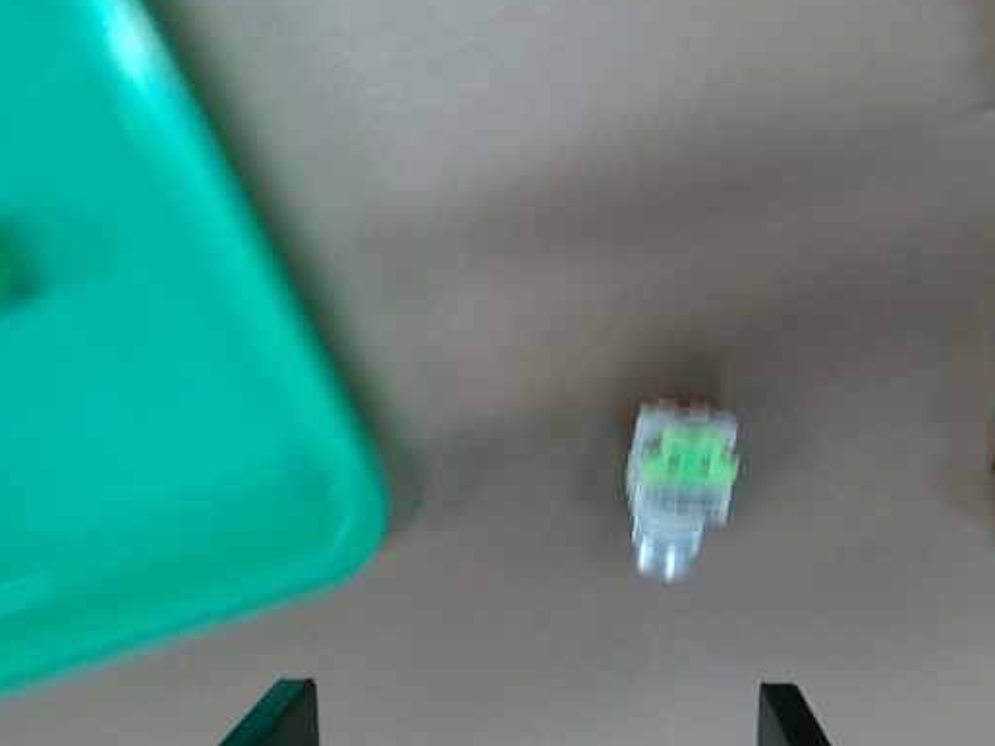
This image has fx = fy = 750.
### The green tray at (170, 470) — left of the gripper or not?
Yes.

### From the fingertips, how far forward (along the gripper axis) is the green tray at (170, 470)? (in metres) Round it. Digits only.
0.12

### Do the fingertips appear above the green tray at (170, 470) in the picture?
No.

